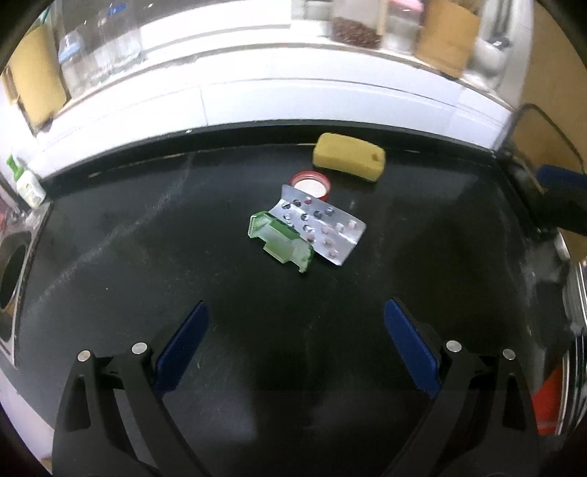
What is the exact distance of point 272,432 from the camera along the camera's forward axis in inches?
5.90

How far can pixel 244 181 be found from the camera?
11.96 inches

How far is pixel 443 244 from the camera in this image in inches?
10.26

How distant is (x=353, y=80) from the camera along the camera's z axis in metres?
0.269

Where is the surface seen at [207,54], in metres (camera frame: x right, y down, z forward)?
(-0.119, -0.254, 0.214)

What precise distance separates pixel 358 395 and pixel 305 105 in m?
0.386

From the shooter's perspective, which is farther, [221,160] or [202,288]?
[221,160]

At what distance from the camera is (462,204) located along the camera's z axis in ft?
1.001

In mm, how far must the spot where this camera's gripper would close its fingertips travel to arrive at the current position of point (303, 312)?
93

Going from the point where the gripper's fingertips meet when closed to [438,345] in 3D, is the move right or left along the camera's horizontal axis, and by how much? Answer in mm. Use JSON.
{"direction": "right", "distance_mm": 57}

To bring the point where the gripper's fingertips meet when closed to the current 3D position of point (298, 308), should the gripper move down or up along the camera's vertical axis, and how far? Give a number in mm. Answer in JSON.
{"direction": "down", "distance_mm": 34}

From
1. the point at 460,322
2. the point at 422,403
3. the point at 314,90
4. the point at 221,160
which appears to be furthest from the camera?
the point at 221,160

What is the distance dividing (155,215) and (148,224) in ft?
0.052

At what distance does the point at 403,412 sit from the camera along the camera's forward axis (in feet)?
0.515

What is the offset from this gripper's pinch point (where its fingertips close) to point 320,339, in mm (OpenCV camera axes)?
(26, 61, 70)

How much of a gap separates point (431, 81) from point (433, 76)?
0.011m

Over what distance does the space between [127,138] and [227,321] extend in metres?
0.371

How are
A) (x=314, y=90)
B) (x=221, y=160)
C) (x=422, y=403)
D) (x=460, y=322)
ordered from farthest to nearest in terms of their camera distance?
(x=221, y=160), (x=314, y=90), (x=460, y=322), (x=422, y=403)

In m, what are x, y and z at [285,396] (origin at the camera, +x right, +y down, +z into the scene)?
(-0.008, 0.145, 0.171)

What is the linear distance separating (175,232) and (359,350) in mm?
252

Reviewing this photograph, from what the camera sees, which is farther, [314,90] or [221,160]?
[221,160]

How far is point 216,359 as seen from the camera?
0.185m

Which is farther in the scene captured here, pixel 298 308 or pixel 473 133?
pixel 473 133

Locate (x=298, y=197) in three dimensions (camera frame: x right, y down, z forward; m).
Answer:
(0.005, -0.049, 0.259)

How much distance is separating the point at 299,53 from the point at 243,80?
89mm

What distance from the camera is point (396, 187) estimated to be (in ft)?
1.021

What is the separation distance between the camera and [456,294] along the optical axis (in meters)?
0.224
